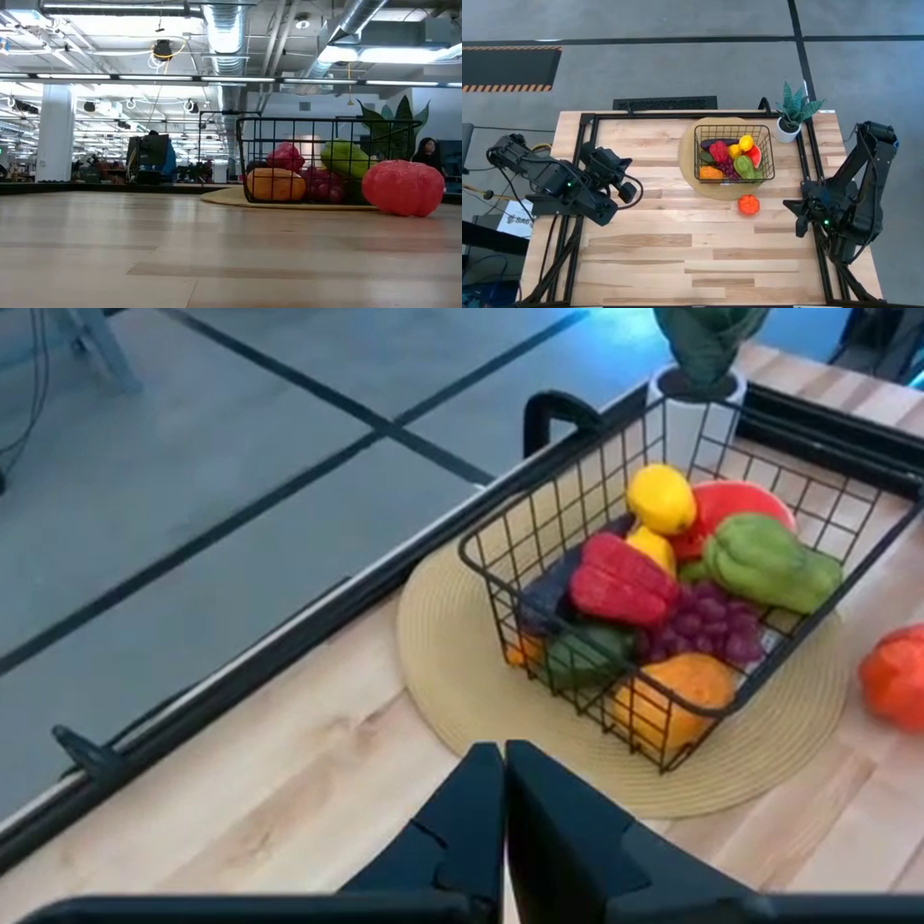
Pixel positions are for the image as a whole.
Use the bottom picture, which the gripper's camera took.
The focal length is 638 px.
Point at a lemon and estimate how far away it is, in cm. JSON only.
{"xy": [661, 497], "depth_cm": 52.6}
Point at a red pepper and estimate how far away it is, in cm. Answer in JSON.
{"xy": [618, 581], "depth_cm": 46.0}
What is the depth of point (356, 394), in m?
2.532
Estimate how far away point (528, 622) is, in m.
0.486
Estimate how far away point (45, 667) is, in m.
1.796
